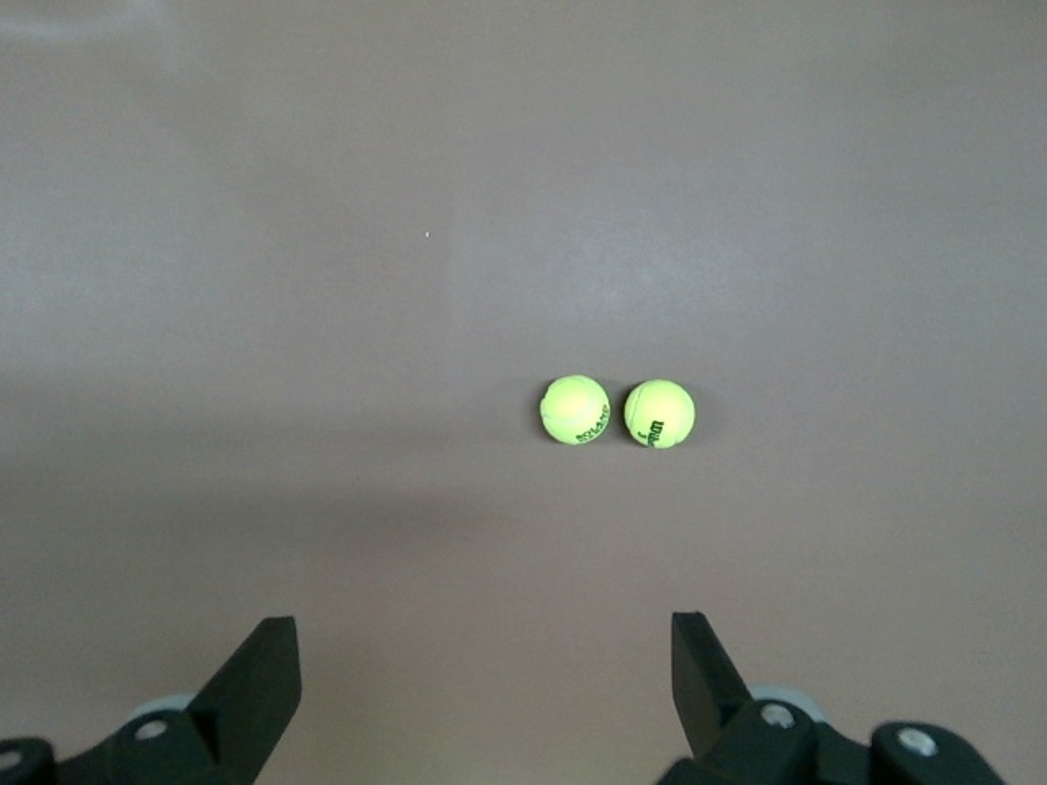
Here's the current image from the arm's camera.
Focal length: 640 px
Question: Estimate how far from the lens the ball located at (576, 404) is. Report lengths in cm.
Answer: Roughly 59 cm.

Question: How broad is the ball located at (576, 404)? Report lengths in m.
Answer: Roughly 0.06 m.

